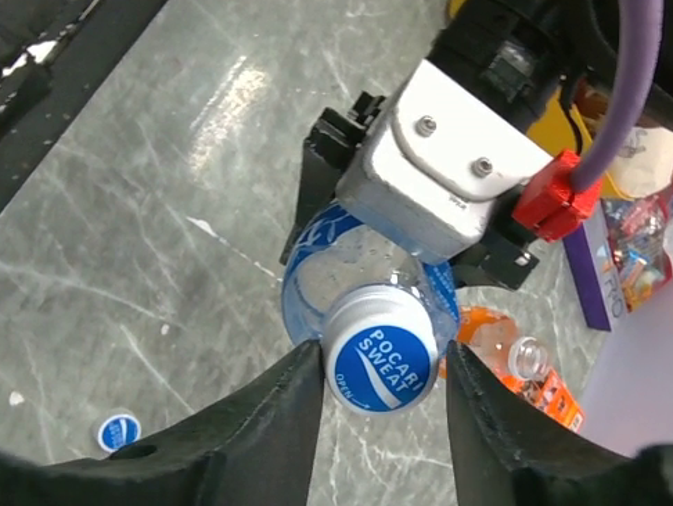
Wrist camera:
State the distance between the gripper fingertips and the blue-and-white cap near column 378, row 341. In millimetres, please. Digits only. -> 12
What's the straight-line gap from fingertip to the blue-labelled bottle near column 381, row 309? In millimetres, please. Digits only. -> 16
